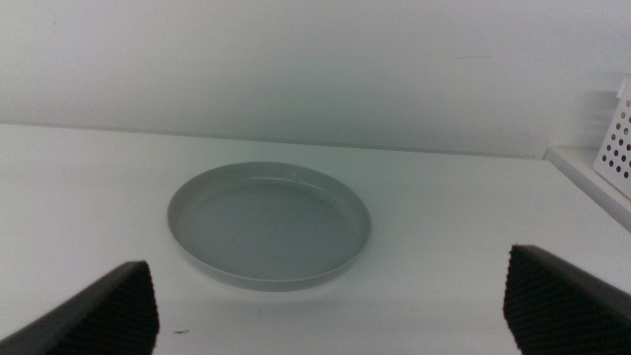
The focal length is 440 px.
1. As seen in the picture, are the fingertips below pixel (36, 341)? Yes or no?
No.
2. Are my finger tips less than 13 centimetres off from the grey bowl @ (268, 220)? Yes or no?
No.
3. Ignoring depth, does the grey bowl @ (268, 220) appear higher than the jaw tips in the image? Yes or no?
Yes.
